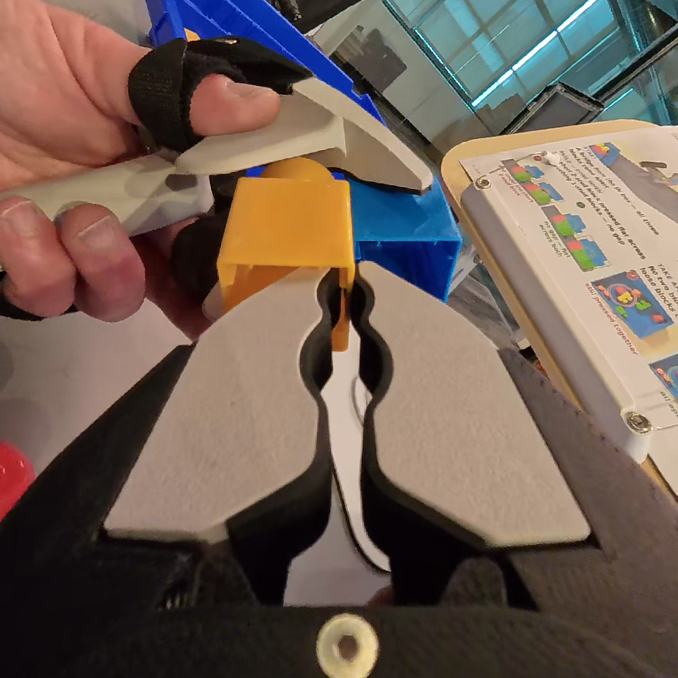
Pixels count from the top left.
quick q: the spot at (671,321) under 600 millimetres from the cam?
yes

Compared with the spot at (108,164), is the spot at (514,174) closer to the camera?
no

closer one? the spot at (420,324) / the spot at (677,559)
spot at (677,559)

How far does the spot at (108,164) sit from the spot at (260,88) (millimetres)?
71

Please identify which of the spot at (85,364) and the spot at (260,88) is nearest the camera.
spot at (260,88)

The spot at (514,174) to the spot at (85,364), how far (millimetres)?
333

